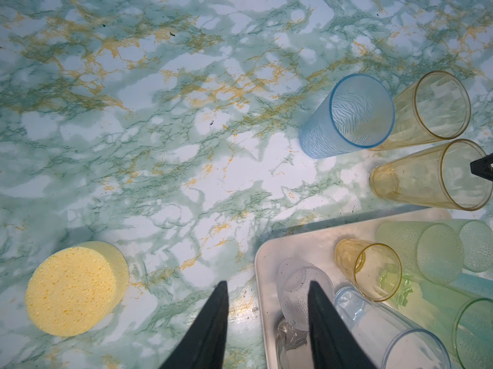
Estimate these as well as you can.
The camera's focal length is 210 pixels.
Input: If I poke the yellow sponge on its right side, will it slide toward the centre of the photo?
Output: no
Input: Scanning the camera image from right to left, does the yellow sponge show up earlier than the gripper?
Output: no
